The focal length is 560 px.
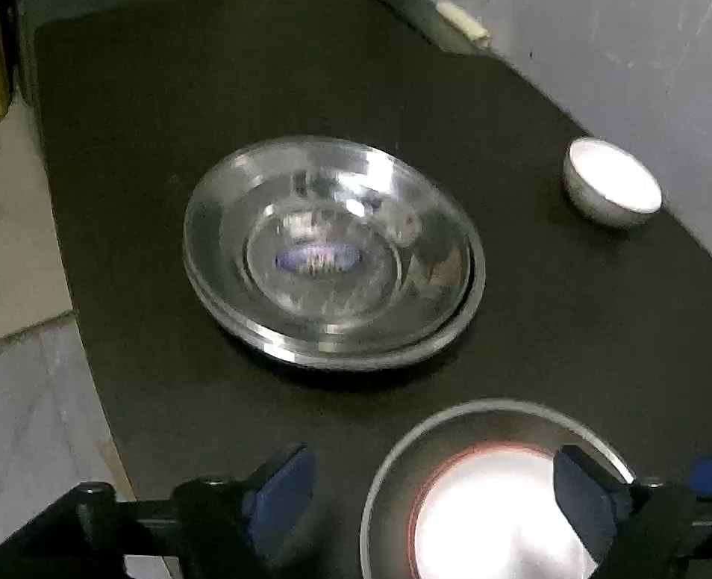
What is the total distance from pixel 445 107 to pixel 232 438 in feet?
1.202

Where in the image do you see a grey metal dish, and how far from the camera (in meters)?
(428, 450), 0.212 meters

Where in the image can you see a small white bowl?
(614, 181)

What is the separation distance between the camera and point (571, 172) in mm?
410

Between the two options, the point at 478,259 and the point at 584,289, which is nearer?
the point at 478,259

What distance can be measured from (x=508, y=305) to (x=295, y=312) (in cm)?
13.8

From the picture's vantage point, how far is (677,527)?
0.075m

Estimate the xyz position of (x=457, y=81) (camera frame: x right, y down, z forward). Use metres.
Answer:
(0.098, -0.215, 0.538)

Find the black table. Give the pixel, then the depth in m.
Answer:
[577, 346], 0.335 m

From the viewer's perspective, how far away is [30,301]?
115.4 cm

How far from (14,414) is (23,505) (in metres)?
0.198

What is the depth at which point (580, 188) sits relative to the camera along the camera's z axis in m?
0.404

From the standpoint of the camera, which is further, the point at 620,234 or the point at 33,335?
the point at 33,335

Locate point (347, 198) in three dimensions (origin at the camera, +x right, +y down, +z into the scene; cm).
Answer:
(-0.6, -5.8, 35.4)

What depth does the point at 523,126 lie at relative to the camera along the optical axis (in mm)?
507

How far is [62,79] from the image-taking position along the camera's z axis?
0.422 metres

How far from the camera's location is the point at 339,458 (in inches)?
10.21

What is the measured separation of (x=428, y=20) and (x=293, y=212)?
41.4 cm

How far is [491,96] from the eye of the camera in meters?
0.533

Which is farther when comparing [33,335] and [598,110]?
[33,335]
